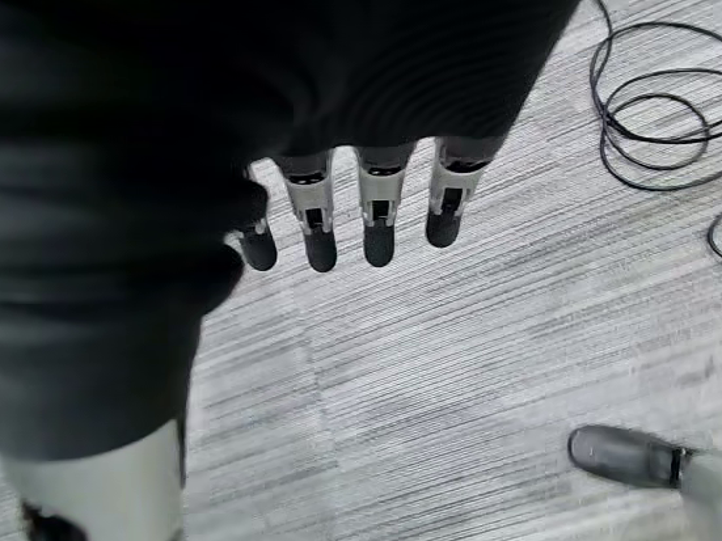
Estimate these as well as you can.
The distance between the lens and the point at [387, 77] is 9.0 cm.
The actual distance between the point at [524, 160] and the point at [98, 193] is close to 71.6 cm.
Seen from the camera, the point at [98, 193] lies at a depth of 6.4 cm.
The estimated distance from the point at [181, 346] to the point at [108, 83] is 5.9 cm.
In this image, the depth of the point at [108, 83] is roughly 6.3 cm.
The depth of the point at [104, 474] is 12.9 cm.
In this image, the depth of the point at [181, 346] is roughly 10.0 cm.
